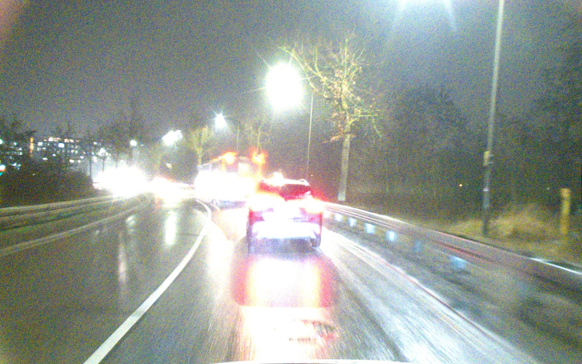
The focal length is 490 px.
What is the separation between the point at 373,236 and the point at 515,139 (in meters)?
12.3

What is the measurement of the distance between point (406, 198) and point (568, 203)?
74.1ft

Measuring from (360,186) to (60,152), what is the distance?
33.1 m

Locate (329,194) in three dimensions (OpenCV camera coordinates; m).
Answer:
(0.73, 0.32, 10.57)

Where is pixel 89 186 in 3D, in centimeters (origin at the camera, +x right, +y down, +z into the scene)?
(-1729, 56, 4102)

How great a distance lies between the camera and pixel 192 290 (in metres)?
6.85

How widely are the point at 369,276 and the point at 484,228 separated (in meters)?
8.15

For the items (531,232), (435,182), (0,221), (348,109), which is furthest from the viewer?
(435,182)

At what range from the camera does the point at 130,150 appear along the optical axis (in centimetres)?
4073

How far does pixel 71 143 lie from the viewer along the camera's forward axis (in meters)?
50.3

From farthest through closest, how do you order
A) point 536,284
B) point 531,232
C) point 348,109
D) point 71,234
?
point 348,109, point 531,232, point 71,234, point 536,284

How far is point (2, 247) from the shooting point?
1006cm

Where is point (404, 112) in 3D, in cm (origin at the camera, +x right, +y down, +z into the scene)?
(699, -405, 3137)

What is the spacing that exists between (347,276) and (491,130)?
29.4 feet

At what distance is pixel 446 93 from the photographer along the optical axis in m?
46.5

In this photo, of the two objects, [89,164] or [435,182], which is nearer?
[435,182]

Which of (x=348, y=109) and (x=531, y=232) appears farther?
(x=348, y=109)

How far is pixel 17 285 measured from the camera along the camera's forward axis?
7.01 meters

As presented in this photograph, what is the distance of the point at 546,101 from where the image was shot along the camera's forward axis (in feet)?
82.6

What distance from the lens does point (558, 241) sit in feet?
39.1

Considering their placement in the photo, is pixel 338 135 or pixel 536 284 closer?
pixel 536 284

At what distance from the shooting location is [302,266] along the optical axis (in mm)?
10332

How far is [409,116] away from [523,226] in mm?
17436
